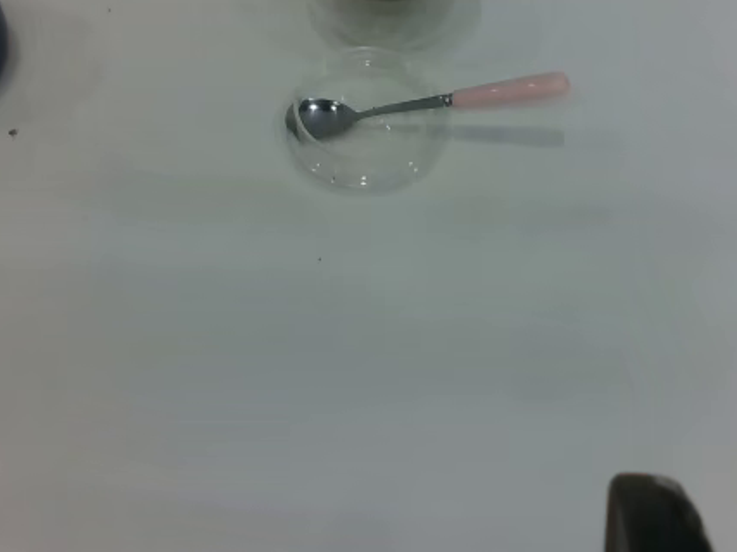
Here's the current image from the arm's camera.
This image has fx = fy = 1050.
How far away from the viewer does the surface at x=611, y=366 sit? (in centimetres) 49.5
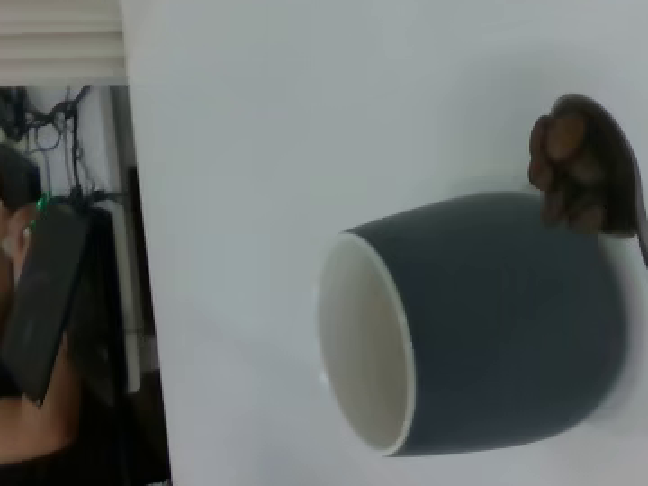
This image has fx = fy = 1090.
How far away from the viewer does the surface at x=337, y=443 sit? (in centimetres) 63.5
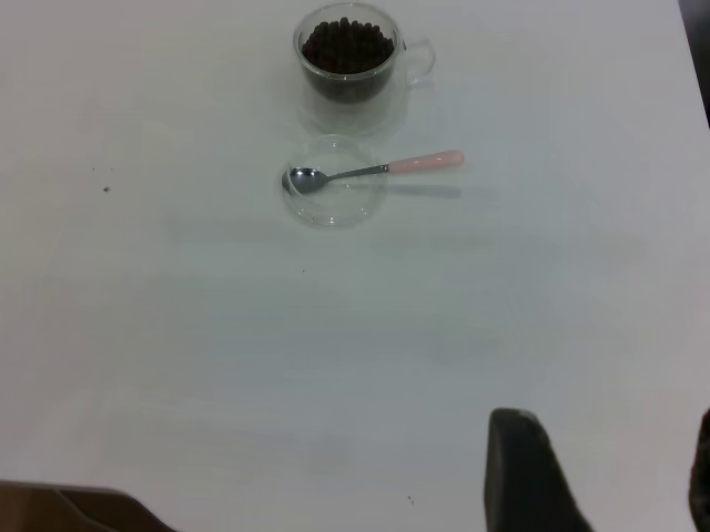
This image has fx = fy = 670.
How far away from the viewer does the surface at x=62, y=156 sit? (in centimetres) 58.4
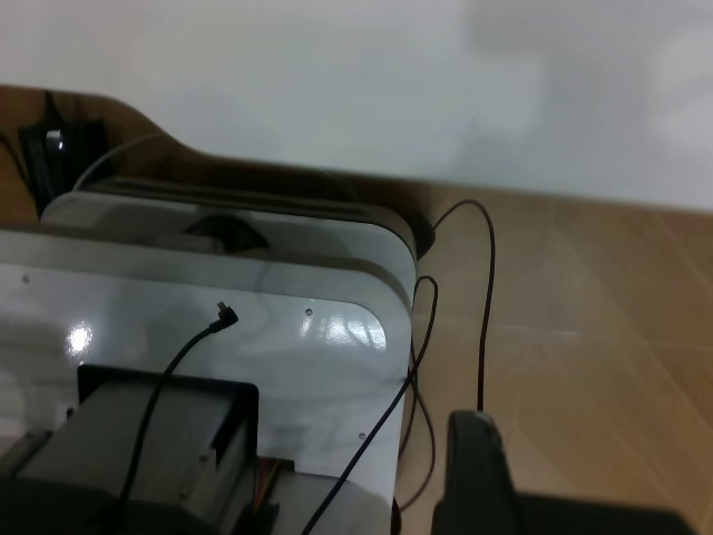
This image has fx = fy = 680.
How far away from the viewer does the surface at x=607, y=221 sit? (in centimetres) 113.4
